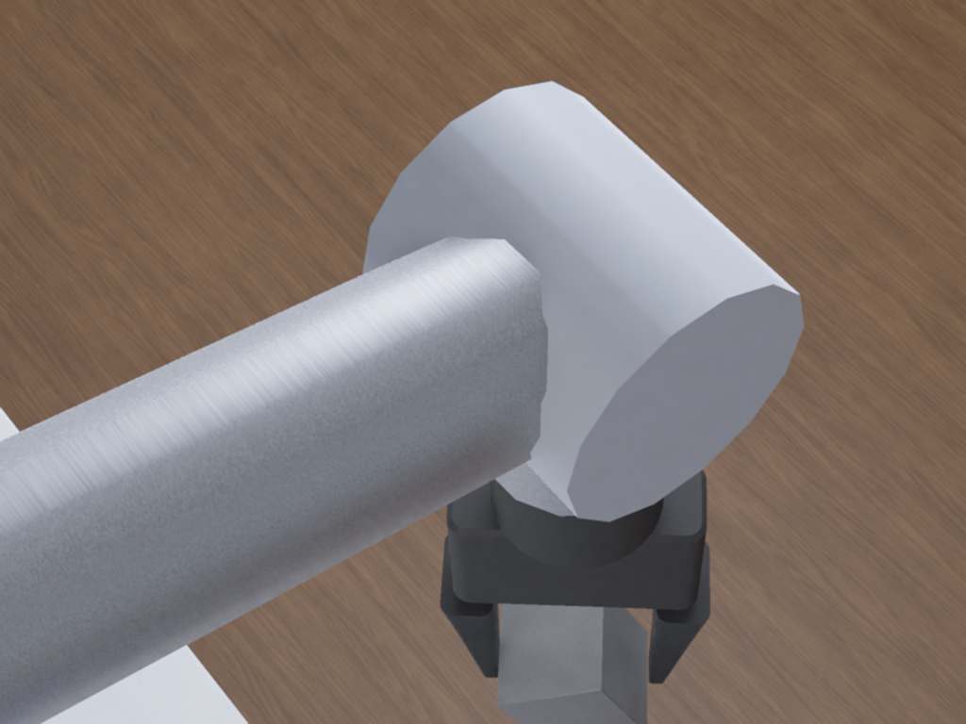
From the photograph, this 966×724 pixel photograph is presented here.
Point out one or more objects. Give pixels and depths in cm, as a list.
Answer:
- cube (572,665): 78.1 cm

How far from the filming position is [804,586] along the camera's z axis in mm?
1993

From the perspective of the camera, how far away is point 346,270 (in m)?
2.23

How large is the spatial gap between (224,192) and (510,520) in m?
1.67

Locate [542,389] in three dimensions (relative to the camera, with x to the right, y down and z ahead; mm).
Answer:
(16, 8, 546)

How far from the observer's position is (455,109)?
236.0 cm

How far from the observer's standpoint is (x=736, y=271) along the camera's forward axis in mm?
549

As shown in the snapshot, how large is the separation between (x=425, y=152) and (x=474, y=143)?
0.58 inches

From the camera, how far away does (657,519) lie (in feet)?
2.22

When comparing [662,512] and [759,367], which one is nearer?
[759,367]

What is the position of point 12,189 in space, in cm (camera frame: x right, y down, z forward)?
(-53.7, -19.8, 229.9)

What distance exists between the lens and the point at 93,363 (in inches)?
84.95

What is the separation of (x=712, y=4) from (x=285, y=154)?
560 mm

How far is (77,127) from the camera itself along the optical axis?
92.56 inches

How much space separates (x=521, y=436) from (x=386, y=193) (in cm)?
175.6

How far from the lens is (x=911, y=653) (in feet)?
6.40

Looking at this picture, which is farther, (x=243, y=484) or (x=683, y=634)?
(x=683, y=634)

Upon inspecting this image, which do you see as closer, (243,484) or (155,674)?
(243,484)
